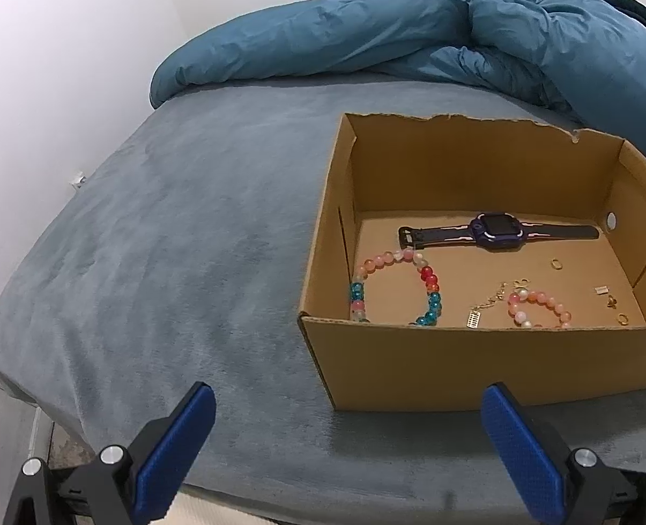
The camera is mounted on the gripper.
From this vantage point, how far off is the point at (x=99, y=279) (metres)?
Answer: 0.328 m or so.
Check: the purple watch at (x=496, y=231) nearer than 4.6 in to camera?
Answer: no
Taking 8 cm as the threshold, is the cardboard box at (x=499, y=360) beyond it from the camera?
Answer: yes
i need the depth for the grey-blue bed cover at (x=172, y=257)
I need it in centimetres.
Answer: I'd say 33.1 cm.
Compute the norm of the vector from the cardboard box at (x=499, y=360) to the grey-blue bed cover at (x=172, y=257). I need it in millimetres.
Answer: Around 320 mm.
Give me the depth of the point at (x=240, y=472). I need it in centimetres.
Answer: I'd estimate 18.6 cm.
